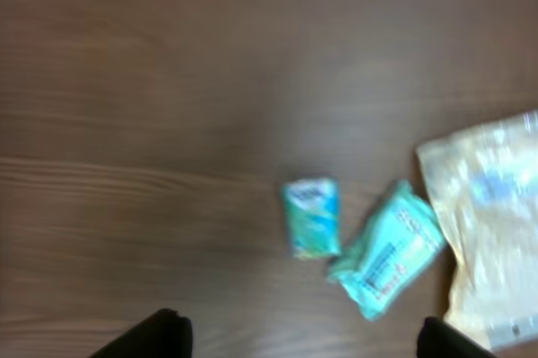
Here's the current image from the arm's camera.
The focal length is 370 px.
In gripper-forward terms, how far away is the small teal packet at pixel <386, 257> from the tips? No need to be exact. ~23 centimeters.
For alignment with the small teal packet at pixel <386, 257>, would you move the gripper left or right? Right.
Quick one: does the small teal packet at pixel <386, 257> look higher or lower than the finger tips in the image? Higher.
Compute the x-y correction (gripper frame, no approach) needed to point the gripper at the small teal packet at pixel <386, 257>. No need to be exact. 8 centimeters to the right, 13 centimeters down.
